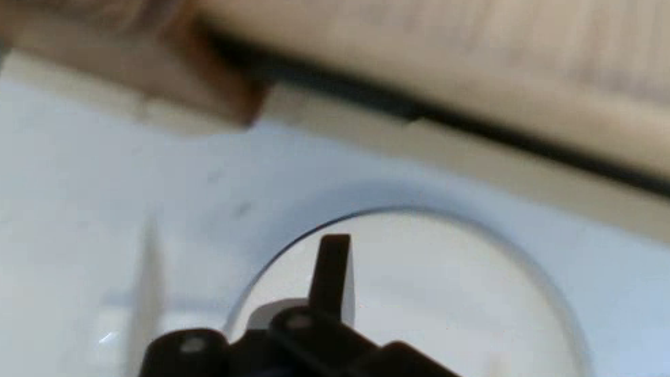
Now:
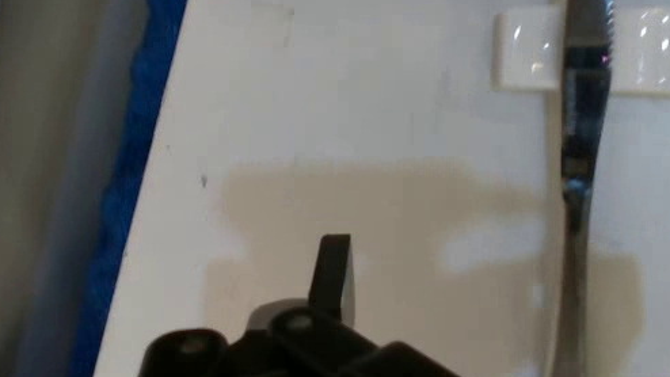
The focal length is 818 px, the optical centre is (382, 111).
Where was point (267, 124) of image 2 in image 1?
out of view
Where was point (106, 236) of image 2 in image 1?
out of view
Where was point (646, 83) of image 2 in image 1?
hidden
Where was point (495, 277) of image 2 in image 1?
out of view
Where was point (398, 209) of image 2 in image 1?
out of view
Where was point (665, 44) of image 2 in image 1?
hidden
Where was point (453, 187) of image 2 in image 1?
out of view
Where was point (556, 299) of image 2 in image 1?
out of view
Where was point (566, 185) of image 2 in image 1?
out of view
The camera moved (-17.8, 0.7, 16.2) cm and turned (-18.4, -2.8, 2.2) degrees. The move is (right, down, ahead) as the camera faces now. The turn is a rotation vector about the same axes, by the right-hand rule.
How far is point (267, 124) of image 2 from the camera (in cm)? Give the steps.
Same point in image 1: out of view, so can't triangulate
Estimated depth ≈ 33.1 cm
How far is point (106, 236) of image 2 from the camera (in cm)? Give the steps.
Same point in image 1: out of view, so can't triangulate
Estimated depth ≈ 54.6 cm
